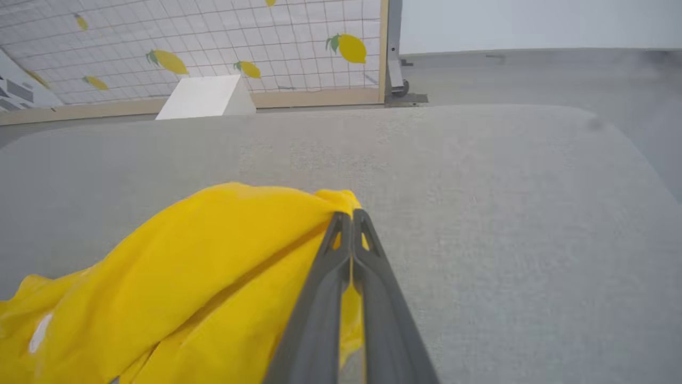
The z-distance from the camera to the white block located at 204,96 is 82.1 cm.
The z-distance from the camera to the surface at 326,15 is 70.5 cm.
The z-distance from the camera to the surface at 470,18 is 85.1 cm.
